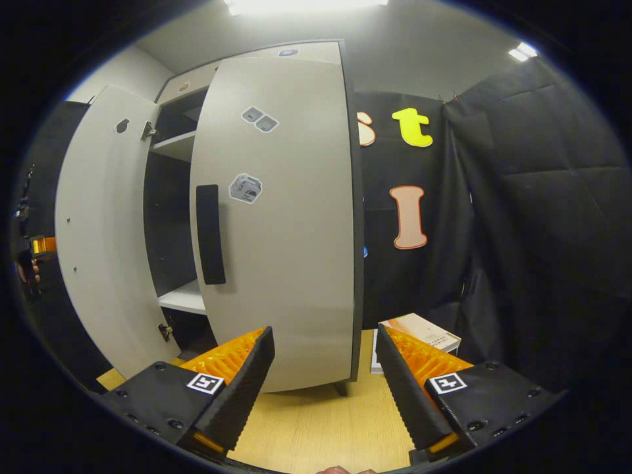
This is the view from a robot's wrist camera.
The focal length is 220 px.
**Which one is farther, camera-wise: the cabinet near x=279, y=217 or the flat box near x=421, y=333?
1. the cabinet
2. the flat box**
2.

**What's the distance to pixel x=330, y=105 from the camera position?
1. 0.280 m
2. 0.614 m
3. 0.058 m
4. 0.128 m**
1.

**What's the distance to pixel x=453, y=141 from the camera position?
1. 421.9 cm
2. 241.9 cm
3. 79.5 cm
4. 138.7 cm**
3.

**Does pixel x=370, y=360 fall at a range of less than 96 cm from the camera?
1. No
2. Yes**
2.

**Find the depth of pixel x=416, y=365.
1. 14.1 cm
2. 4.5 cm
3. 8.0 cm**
3.

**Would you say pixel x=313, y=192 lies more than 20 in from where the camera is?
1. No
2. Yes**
1.

